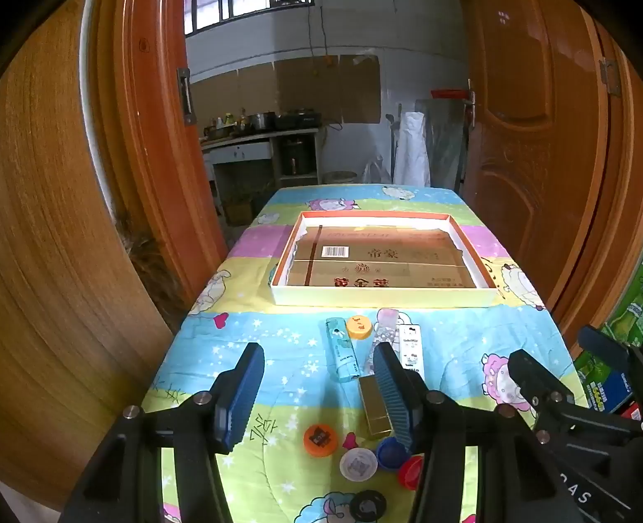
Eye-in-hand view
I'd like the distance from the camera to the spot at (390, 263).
37.9 cm
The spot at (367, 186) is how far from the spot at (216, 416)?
73.0 cm
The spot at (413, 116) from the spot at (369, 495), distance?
166.9 cm
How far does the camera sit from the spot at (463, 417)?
5.8 cm
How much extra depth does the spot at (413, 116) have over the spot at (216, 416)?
123.2 cm
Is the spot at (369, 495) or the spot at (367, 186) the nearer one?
the spot at (369, 495)
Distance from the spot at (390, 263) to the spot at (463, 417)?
32.9 cm
